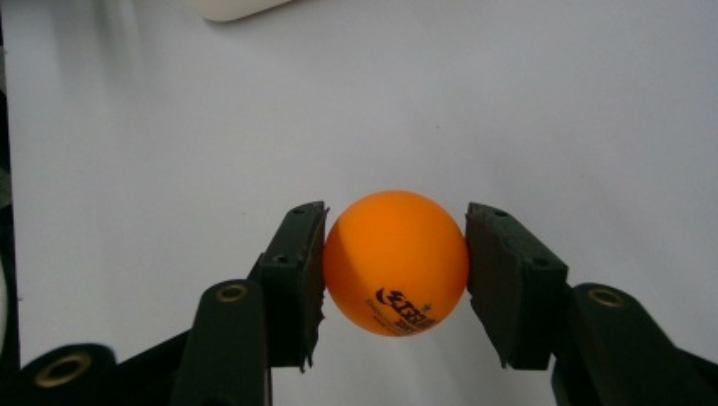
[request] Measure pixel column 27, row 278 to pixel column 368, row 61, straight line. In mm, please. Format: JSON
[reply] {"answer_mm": 244}
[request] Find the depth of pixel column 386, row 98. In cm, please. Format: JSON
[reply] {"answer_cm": 23.2}
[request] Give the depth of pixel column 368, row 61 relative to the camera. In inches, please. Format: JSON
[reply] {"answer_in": 9.6}
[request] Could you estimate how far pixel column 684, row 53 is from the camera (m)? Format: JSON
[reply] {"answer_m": 0.222}
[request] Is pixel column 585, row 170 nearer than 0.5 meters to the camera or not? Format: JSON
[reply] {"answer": true}
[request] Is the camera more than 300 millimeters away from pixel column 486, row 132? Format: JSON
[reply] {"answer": false}
